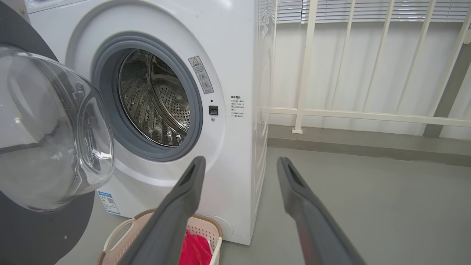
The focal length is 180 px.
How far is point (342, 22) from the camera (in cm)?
109.8
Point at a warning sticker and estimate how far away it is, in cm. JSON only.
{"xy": [195, 61], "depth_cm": 39.0}
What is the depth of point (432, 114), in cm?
110.9
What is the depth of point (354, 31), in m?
1.10
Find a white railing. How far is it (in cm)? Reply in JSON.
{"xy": [300, 111], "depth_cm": 127.3}
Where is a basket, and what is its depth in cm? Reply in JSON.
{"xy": [203, 226], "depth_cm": 55.9}
